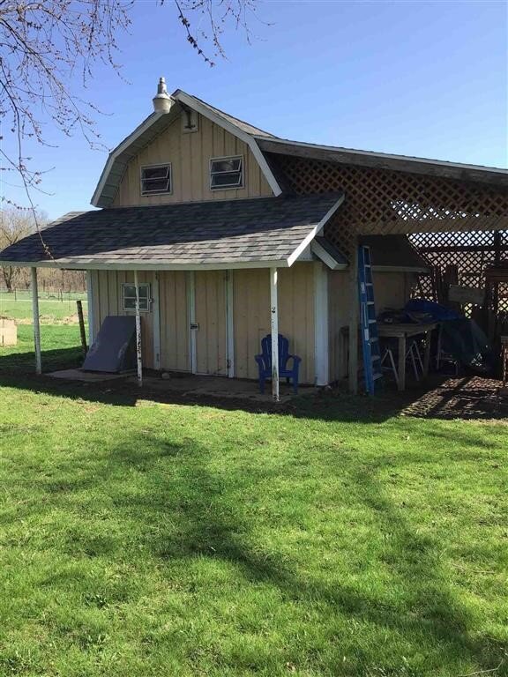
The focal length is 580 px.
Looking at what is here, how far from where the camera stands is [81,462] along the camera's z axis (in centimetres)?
567

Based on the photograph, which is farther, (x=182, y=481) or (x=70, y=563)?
(x=182, y=481)

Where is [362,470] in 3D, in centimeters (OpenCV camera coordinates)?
(103, 125, 548)

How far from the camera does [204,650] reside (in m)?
2.79

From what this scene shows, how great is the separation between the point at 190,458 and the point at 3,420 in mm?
3069

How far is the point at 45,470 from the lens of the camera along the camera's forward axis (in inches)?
214

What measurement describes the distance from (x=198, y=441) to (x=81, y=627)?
3.53 metres

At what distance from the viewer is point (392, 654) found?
273 centimetres

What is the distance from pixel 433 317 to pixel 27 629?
10335 mm

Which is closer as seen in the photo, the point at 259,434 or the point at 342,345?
the point at 259,434

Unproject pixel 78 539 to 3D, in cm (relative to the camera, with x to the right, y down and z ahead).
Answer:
(-121, 138, 398)

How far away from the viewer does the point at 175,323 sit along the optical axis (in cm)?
1145

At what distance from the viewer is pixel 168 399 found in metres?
9.04

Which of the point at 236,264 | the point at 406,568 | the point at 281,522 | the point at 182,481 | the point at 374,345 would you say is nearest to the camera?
the point at 406,568

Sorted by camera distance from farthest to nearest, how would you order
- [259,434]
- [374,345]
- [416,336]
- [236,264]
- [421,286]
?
[421,286] > [416,336] > [374,345] > [236,264] > [259,434]

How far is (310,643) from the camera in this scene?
9.26 feet

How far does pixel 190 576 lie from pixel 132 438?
325 cm

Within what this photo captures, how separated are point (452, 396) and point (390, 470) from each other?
459 centimetres

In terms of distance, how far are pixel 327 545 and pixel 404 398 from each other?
19.1 feet

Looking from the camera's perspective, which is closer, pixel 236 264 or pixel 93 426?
pixel 93 426

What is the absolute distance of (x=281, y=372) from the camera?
9531mm

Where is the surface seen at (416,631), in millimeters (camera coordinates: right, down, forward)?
(817, 1472, 2900)

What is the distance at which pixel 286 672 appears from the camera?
2.62m
